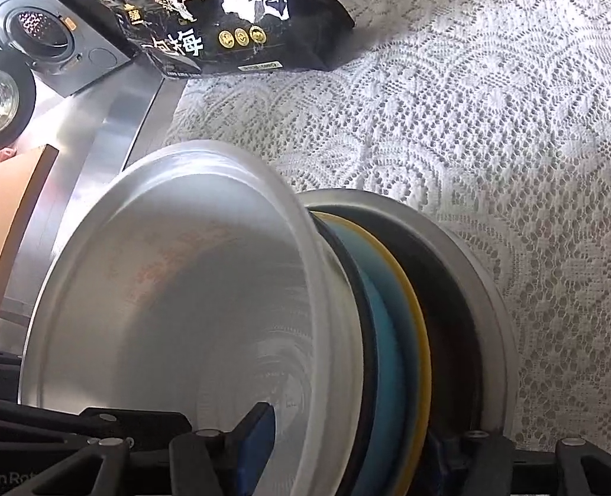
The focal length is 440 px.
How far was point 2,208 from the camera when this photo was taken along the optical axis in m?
0.356

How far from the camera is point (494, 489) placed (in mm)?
63

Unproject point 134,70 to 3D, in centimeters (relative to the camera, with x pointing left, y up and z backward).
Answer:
(69.8, 73.8, -160.7)

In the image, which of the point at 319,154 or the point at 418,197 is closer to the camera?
the point at 418,197

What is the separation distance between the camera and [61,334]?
0.145 m

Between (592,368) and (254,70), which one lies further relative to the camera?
(254,70)

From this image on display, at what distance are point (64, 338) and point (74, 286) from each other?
2.0 cm

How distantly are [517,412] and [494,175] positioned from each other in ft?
0.453

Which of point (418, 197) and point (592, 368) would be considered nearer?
point (592, 368)

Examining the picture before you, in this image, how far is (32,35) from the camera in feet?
5.026

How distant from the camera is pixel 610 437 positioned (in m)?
0.161

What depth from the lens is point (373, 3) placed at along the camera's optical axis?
0.369m

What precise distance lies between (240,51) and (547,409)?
0.351 meters

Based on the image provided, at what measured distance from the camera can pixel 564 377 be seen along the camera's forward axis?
0.607 feet

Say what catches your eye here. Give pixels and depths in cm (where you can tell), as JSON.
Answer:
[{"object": "teal plate", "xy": [385, 347]}, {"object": "bowl", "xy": [191, 288], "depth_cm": 15.9}]

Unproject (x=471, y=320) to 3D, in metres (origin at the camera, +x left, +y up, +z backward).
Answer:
(-0.050, -0.021, -0.125)

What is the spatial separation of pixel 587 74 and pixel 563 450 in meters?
0.271

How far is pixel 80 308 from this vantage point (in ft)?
0.491
